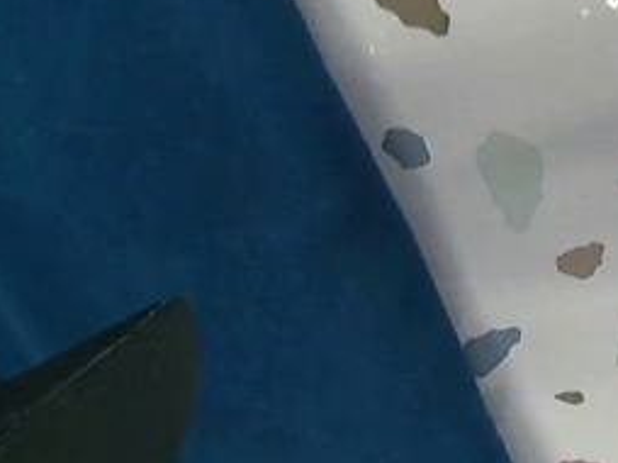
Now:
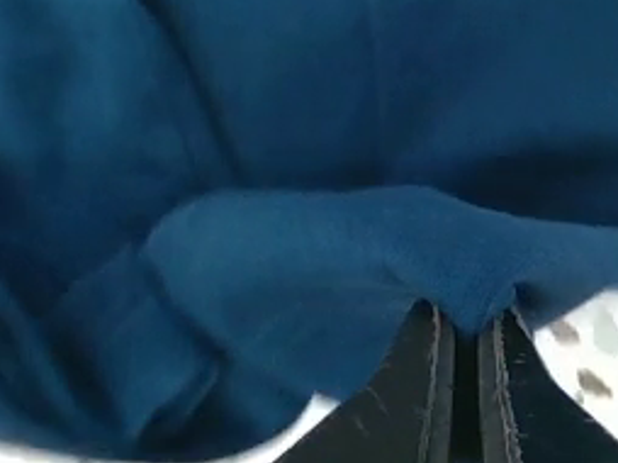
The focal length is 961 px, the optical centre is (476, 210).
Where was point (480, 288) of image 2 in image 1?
moved
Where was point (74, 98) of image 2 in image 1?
out of view
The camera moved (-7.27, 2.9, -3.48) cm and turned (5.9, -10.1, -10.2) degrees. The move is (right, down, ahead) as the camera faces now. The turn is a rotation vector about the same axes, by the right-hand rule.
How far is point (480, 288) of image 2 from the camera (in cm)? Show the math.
Same point in image 1: it moved, so can't triangulate
Depth by eye ≈ 13.9 cm
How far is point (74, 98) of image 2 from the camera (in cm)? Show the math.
Same point in image 1: out of view, so can't triangulate
Depth by eye ≈ 26.5 cm
